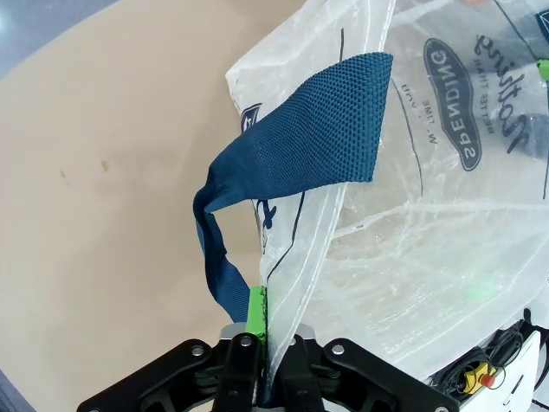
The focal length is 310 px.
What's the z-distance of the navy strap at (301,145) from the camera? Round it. 10 cm
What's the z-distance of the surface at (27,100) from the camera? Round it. 29 cm
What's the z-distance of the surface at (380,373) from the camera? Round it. 8 cm
